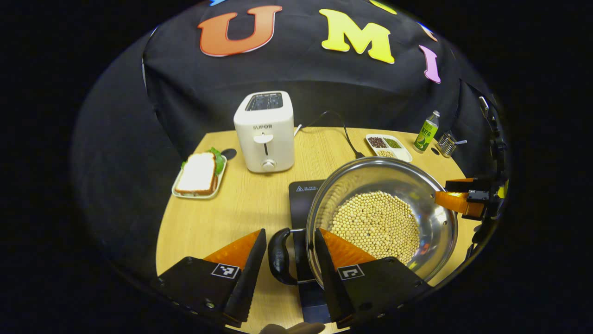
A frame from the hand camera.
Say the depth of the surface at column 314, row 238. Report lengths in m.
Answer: 0.133 meters
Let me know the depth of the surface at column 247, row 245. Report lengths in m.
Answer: 0.108 meters
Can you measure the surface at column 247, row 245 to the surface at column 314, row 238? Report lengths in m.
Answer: 0.066 meters
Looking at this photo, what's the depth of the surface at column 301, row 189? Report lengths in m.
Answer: 0.270 meters
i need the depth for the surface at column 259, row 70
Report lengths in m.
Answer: 0.375 meters
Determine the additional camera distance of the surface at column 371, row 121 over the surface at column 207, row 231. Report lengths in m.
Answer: 0.347 meters
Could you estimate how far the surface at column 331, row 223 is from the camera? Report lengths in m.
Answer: 0.202 meters
